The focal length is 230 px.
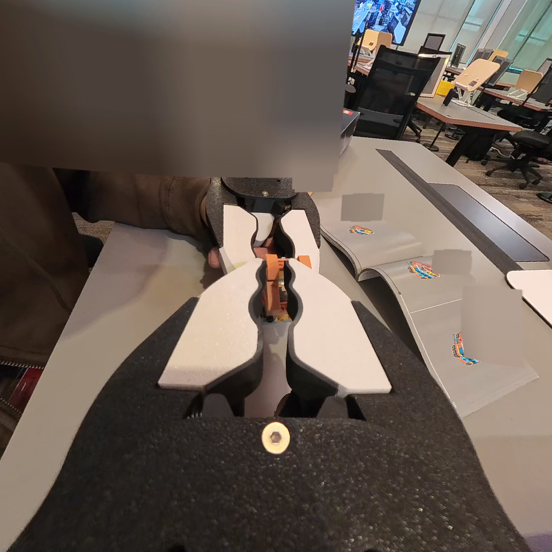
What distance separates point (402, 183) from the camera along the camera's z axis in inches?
20.74

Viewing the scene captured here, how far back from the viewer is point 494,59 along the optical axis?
10.865 feet

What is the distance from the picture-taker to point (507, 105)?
12.196 ft

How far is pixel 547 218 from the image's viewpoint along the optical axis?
8.005 feet

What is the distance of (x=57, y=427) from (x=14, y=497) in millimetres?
37

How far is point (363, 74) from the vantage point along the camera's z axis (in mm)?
2956

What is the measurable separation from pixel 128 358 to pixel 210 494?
4.5 cm

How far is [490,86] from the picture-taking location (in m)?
3.660

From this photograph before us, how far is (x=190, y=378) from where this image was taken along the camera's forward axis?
0.066 meters

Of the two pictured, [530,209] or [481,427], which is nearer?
[481,427]

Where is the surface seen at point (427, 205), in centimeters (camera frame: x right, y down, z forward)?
(30.8, -14.4, 47.1)

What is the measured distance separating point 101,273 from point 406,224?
46.2 centimetres

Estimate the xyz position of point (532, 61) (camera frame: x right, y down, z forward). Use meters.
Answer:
(5.068, -4.233, 4.580)

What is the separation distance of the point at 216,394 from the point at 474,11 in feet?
27.765

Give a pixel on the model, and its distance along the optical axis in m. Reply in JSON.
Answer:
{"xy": [276, 286], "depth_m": 0.148}

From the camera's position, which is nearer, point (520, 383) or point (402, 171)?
point (520, 383)

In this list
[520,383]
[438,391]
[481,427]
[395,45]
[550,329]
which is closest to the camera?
[438,391]

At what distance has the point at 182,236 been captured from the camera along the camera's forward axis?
1.043 feet
